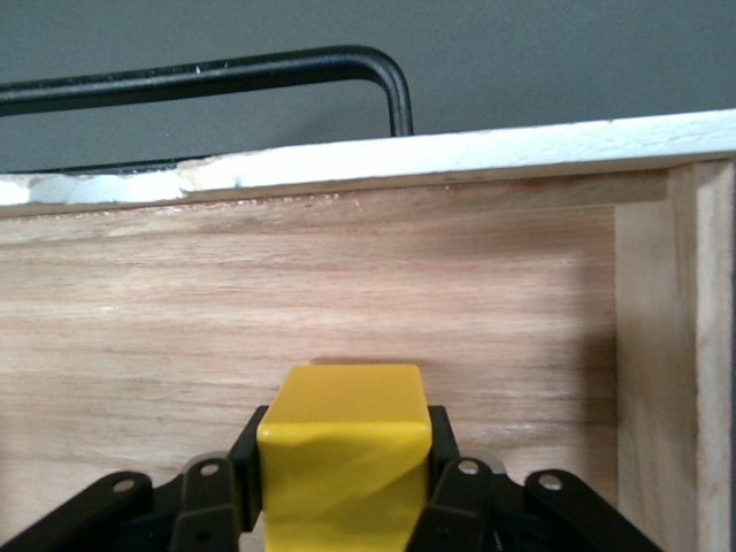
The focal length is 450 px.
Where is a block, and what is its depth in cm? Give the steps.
Location: (344, 458)
Endpoints: (259, 457), (430, 457)
Size in the image = 430 - 259 = 171 px
Real size ~ 4.7 cm
Distance = focal length * real size / size in the image = 450 * 4.7 / 171 = 12.4 cm
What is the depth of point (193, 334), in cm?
18.3
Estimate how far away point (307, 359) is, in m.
0.180
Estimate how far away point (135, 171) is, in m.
0.123
